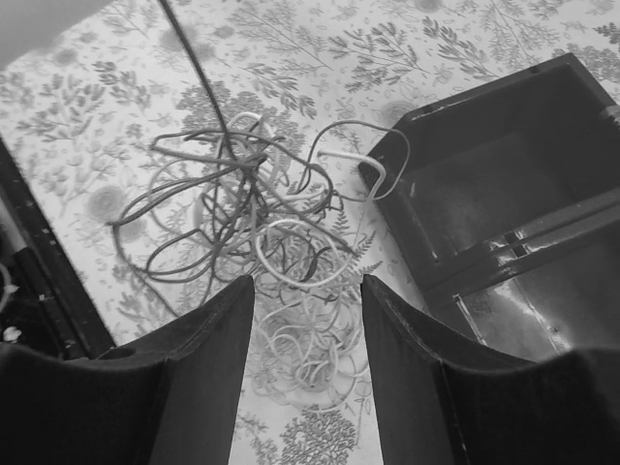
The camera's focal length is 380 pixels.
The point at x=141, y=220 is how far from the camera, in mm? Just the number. 362
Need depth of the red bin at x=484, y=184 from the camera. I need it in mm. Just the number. 339
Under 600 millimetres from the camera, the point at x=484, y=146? Yes
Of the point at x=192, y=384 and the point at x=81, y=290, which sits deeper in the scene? point at x=81, y=290
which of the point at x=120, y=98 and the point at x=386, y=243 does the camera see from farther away point at x=120, y=98
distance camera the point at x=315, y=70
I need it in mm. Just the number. 408
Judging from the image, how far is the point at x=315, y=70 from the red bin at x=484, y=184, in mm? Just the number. 212
